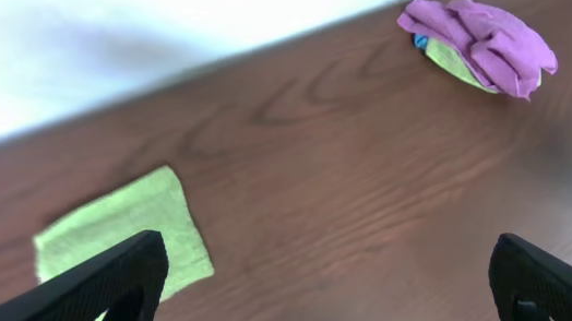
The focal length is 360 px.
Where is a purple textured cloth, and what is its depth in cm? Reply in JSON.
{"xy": [504, 52], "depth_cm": 56.2}
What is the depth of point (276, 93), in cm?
55.8
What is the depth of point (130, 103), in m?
0.51
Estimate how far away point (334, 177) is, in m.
0.52
